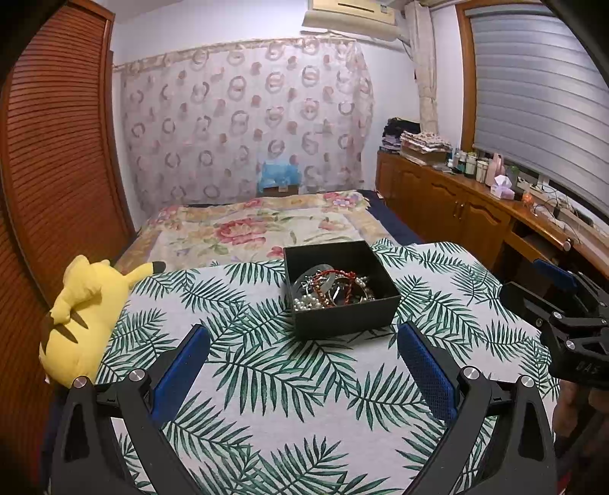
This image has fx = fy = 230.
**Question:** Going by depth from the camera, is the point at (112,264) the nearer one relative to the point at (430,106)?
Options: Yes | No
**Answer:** Yes

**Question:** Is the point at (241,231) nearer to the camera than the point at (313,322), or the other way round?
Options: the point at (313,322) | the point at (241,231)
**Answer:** the point at (313,322)

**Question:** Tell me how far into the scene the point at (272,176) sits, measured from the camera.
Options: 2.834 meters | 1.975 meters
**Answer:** 1.975 meters

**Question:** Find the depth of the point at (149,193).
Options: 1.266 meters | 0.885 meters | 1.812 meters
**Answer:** 1.812 meters

